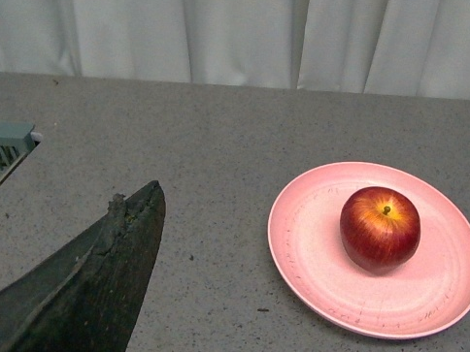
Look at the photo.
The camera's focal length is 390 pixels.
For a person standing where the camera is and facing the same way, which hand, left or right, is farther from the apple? left
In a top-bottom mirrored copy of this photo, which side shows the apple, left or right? right
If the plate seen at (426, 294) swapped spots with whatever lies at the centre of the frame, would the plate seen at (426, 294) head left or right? left
